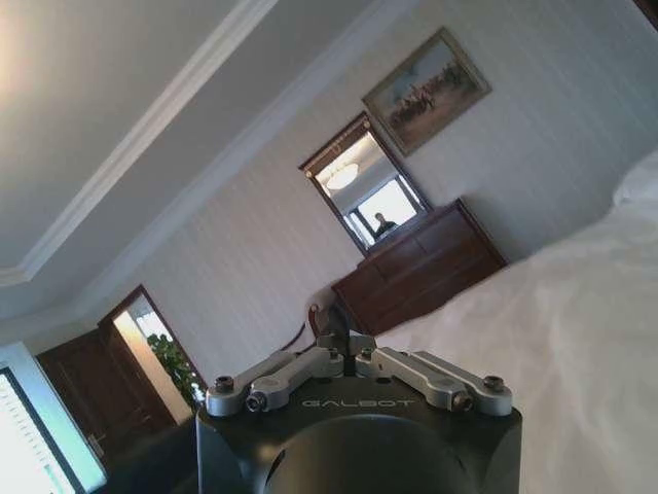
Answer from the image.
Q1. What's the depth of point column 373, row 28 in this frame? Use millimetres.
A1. 3182 mm.

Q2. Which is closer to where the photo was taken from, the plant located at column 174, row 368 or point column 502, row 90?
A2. Point column 502, row 90.

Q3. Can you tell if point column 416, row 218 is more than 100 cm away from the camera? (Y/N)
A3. Y.

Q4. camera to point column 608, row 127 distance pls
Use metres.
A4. 2.76 m.

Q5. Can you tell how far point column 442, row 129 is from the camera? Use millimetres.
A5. 3140 mm.

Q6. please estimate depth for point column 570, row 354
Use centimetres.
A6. 57 cm.

